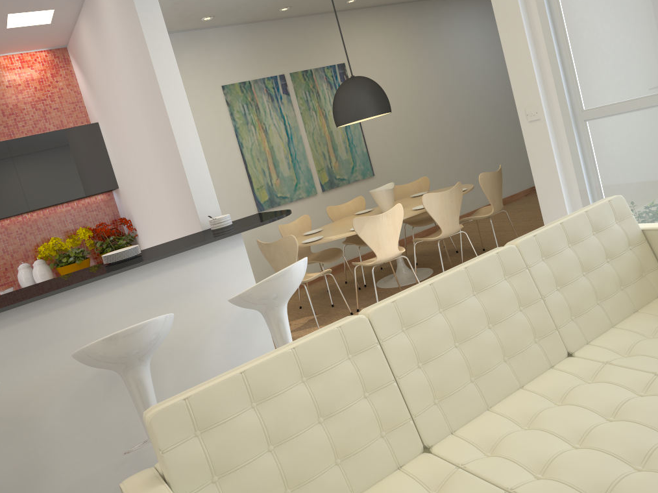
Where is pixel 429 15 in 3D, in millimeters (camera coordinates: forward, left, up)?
(7991, -1427, 3289)

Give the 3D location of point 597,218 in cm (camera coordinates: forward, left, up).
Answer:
(263, -123, 13)

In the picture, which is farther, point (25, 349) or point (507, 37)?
point (507, 37)

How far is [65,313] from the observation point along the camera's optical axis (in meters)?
2.81

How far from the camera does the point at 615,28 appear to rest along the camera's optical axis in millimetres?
4019

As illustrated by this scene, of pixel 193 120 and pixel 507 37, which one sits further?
pixel 507 37

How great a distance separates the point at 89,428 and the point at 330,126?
5.04 metres

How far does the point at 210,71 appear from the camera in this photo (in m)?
6.38

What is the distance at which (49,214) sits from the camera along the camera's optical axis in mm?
5577

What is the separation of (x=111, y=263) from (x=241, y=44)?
4119 mm

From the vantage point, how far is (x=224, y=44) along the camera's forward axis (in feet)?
21.2

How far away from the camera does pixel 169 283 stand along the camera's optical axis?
3.06 m

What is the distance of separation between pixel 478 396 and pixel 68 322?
76.7 inches

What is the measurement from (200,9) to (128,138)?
5.86 ft

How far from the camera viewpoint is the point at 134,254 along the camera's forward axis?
328cm

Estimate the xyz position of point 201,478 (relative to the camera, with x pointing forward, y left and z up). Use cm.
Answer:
(165, 36, -65)

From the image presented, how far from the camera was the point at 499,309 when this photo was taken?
2.25 m

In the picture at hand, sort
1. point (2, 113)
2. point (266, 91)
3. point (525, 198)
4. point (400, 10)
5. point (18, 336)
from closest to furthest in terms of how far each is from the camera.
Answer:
1. point (18, 336)
2. point (2, 113)
3. point (266, 91)
4. point (400, 10)
5. point (525, 198)

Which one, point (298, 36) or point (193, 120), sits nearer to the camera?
point (193, 120)

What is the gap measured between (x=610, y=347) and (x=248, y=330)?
6.09 feet

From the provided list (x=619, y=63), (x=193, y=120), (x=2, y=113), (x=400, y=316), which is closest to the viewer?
(x=400, y=316)

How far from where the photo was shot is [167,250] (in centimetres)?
310

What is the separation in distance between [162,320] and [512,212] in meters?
6.42
